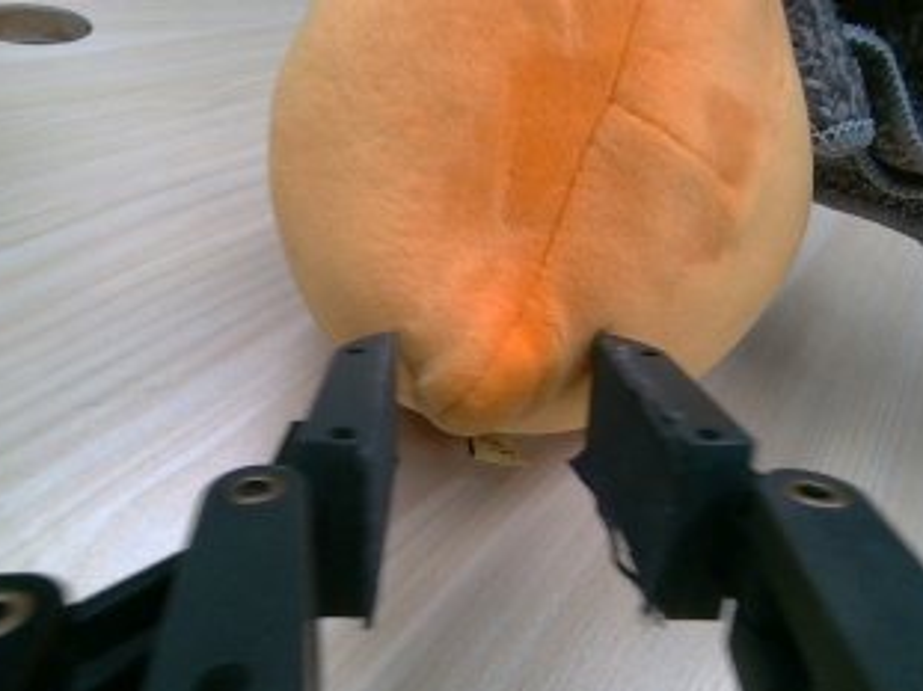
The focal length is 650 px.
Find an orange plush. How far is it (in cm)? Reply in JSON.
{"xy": [541, 152], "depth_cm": 9.6}
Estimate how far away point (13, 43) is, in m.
0.285
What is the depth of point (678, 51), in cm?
9.6
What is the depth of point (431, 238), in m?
0.102
